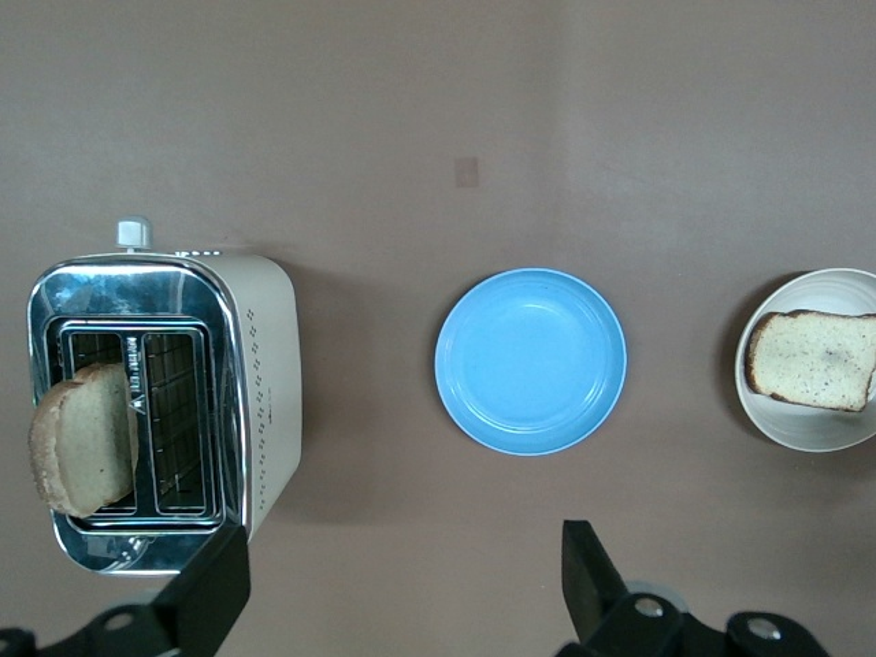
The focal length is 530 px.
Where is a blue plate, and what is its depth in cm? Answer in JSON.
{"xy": [530, 355], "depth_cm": 56.1}
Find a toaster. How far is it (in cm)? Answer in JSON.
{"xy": [199, 325], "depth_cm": 37.6}
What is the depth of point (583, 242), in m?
0.55
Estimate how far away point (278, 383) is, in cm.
46.8
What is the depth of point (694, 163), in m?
0.54
